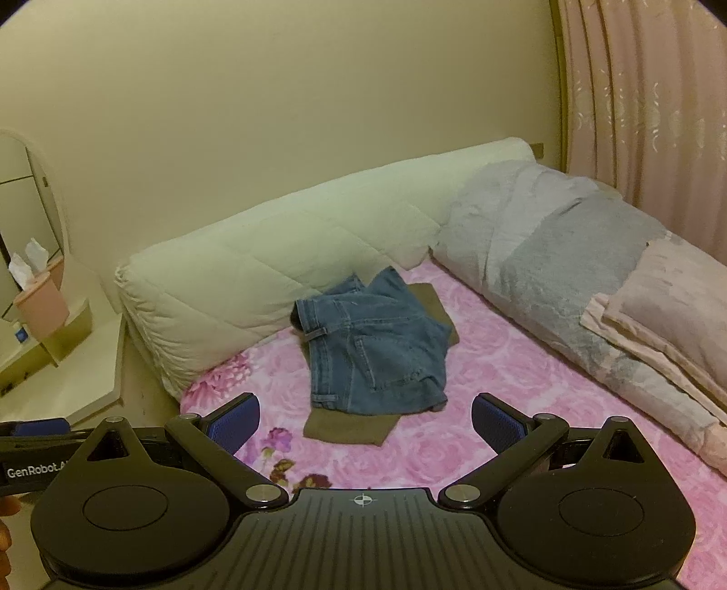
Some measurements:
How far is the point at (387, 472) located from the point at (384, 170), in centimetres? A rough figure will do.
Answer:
Best guess: 78 centimetres.
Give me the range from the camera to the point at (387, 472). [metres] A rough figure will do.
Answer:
I'd estimate 0.50 metres.
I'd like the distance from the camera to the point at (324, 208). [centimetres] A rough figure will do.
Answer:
Its depth is about 81 centimetres.
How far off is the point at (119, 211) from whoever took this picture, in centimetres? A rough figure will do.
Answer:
Close to 65 centimetres.
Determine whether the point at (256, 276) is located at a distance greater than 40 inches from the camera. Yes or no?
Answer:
no
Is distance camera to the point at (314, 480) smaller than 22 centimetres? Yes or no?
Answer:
no
